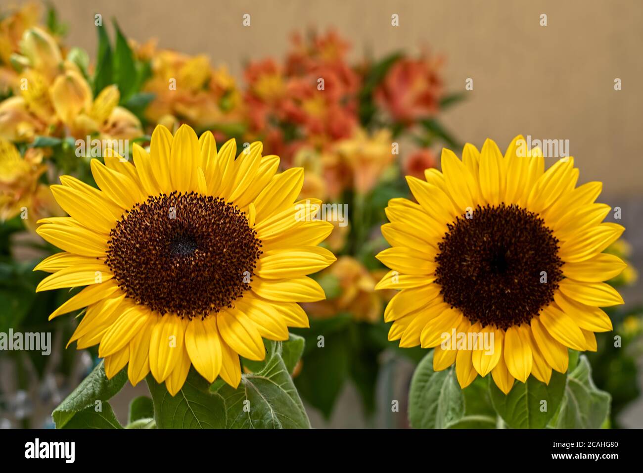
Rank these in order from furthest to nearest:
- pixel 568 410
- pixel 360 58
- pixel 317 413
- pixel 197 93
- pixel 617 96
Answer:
1. pixel 617 96
2. pixel 360 58
3. pixel 317 413
4. pixel 197 93
5. pixel 568 410

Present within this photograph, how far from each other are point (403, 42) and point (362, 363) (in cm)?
73

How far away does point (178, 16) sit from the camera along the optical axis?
0.91 metres

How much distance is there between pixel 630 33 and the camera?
44.8 inches

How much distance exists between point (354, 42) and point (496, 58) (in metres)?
0.27

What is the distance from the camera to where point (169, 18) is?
0.91 m

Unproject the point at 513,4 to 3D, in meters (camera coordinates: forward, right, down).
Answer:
(1.05, 0.33, -0.40)

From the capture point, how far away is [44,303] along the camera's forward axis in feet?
1.13

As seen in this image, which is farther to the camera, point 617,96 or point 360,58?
point 617,96

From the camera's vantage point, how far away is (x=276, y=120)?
53 cm

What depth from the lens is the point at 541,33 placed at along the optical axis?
3.56 feet

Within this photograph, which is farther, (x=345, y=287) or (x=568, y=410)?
(x=345, y=287)

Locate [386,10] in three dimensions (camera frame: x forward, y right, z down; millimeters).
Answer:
(1013, 108, -379)

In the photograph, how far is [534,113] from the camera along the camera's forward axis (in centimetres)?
115

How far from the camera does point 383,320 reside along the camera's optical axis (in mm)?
436

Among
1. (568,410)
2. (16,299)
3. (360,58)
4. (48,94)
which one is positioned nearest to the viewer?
(568,410)

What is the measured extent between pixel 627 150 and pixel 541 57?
290 mm

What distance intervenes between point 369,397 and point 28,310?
0.86 ft

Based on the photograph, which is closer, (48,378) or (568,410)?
(568,410)

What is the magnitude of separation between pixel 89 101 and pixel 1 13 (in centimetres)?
23

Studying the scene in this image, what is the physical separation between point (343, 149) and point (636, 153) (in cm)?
101

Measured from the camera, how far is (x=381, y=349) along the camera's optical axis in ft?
1.51

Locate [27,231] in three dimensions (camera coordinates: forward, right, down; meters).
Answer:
(0.32, -0.15, 0.00)
